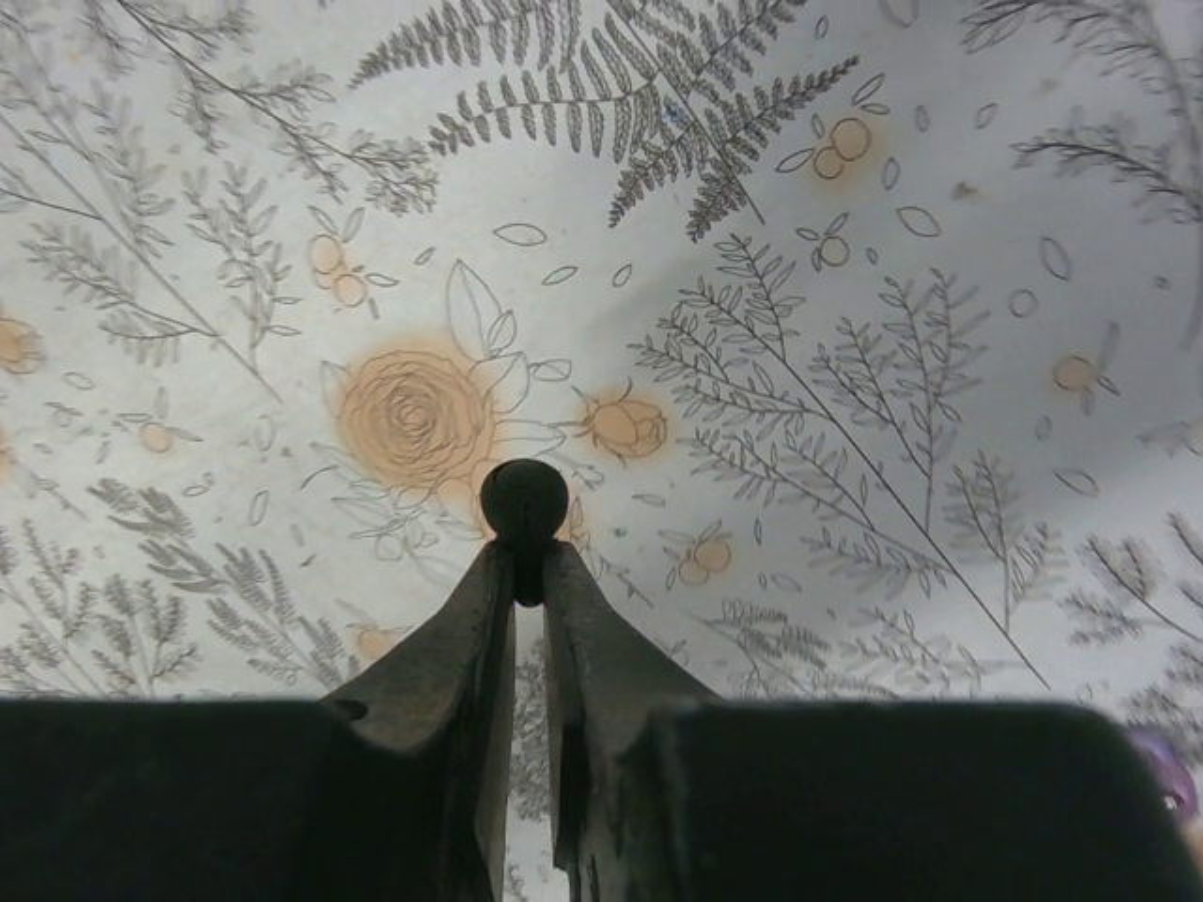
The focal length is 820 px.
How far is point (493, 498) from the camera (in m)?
0.141
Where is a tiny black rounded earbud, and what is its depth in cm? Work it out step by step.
Position in the image: (525, 498)
Opposite edges: (524, 459), (524, 604)
Size in the image = 604 - 459 = 145 px
True size ≈ 2.5 cm
Depth = focal length × true size / size in the image = 820 × 2.5 / 145 = 14.1 cm
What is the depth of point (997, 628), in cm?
22.2
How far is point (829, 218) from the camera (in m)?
0.184
